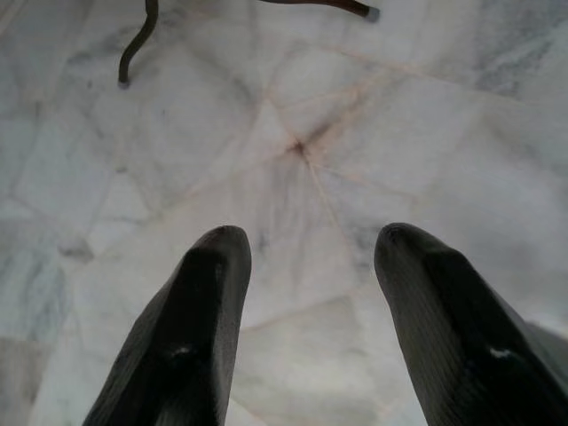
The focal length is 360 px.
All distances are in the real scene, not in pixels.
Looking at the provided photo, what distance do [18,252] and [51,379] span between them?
360 millimetres

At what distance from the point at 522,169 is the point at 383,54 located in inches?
14.23

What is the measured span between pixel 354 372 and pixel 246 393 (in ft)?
0.780

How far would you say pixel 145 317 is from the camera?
79 mm

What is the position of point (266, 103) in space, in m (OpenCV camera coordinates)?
(-0.043, -0.255, 0.829)

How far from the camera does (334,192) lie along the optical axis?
2.443ft

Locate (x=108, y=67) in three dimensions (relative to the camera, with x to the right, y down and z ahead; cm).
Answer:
(-48.2, -40.2, 97.6)

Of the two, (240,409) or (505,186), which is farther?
(240,409)

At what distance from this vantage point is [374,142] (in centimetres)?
73.2

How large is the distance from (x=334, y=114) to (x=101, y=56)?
2.253ft

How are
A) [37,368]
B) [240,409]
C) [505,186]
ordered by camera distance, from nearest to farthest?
[505,186] → [240,409] → [37,368]

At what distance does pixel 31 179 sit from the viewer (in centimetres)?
102.0

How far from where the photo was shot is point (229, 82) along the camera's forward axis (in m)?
0.862

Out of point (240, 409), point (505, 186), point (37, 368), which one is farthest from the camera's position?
point (37, 368)

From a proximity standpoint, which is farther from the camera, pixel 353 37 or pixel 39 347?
pixel 39 347

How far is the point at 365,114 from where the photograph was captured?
75.0 cm

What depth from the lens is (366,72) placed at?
769 mm

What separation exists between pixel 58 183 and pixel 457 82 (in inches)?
40.10

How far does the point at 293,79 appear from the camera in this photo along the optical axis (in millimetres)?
820

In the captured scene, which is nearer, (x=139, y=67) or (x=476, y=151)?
(x=476, y=151)

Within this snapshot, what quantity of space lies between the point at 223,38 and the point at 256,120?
9.35 inches

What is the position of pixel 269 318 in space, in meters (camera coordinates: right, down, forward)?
(-0.034, 0.219, 0.758)

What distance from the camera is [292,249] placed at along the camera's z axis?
759mm
